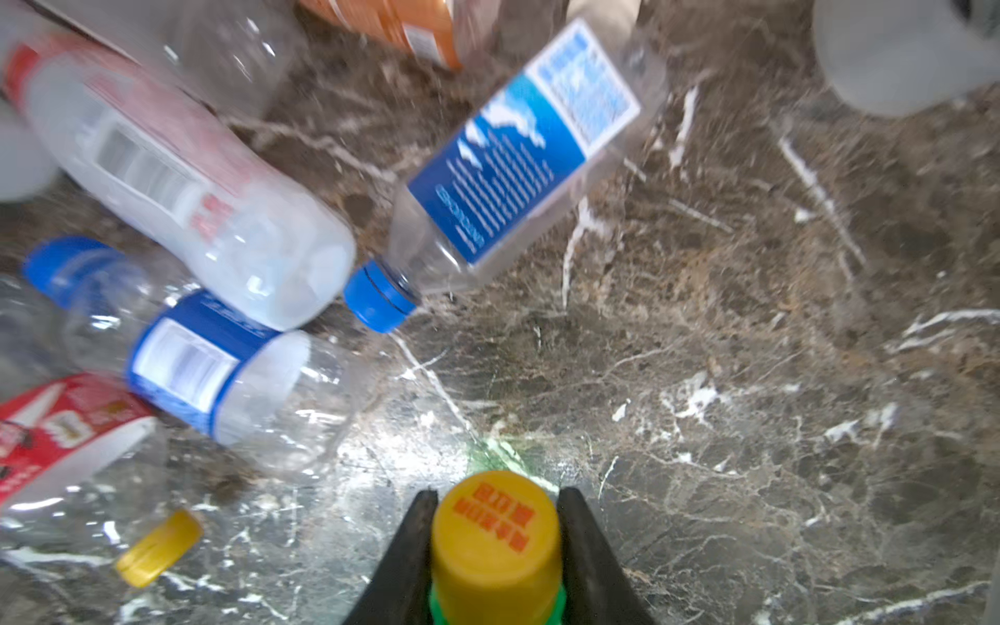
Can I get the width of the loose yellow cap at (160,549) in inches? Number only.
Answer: 0.7
